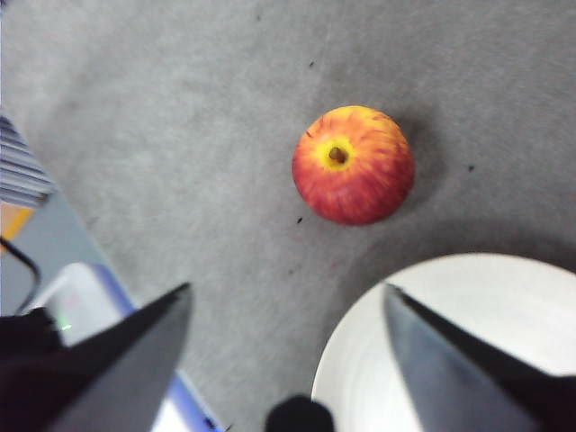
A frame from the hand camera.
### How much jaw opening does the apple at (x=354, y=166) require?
I'd put it at 6.8 cm.

